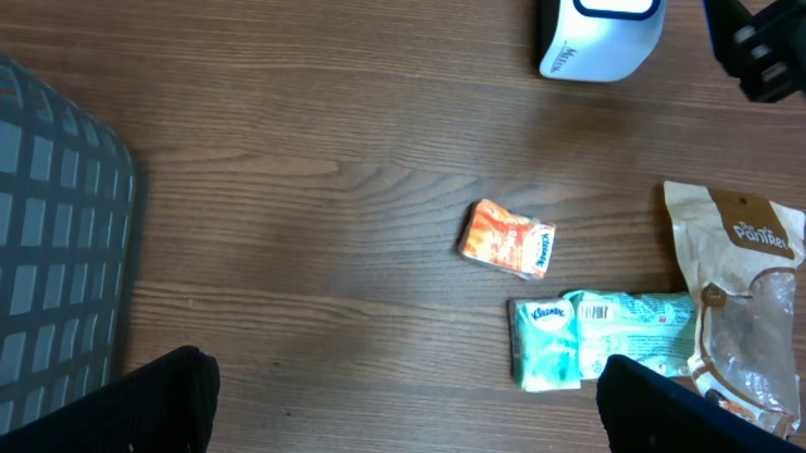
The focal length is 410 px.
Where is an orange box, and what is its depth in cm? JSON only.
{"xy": [508, 240], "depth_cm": 34.9}
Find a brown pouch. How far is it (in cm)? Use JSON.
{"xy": [737, 232], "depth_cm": 35.6}
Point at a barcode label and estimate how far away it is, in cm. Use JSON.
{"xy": [595, 312], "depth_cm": 35.5}
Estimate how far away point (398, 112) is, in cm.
38.5
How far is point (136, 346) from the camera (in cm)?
35.2
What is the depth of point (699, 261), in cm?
35.1
